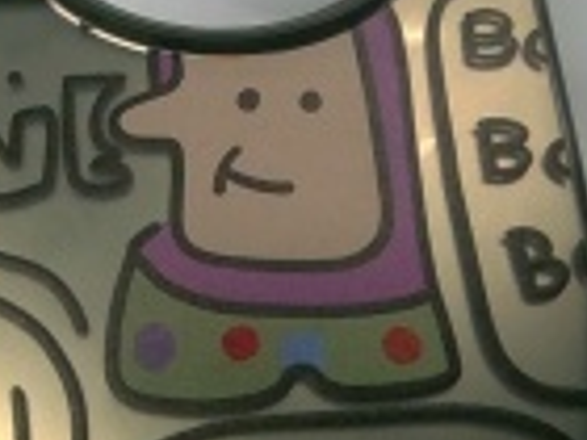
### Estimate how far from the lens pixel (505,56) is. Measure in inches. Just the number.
3.9

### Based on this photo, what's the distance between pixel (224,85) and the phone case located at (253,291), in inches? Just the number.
0.9

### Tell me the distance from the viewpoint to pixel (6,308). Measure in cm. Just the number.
8.0

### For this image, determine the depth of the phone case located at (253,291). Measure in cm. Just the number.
8.4

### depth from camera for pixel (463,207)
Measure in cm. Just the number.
9.1

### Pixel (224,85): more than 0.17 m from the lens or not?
No.

